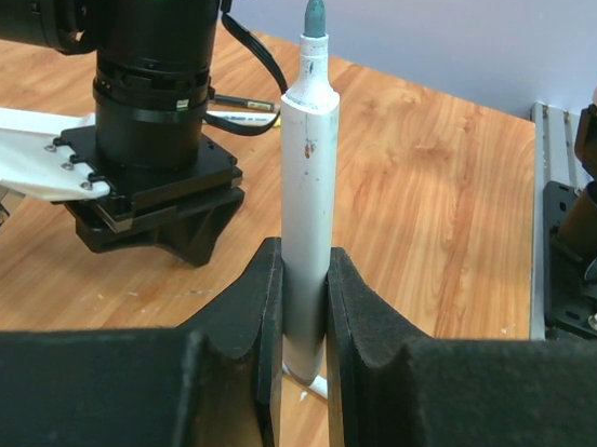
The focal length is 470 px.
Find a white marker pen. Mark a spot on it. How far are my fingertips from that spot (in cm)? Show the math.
Where the fingertips would meet: pixel (306, 255), depth: about 14.9 cm
White marker pen: pixel (309, 172), depth: about 9.9 cm
Forward = object depth - fingertip depth = 9.9 - 14.9 = -5.0 cm
Right of the fingertips: about 0.1 cm
Down from the fingertips: about -2.4 cm
Total distance = sqrt(forward^2 + right^2 + down^2) = sqrt((-5.0)^2 + 0.1^2 + (-2.4)^2) = 5.5 cm
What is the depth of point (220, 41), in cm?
64.4
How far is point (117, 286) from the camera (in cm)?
32.2
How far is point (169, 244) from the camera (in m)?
0.298
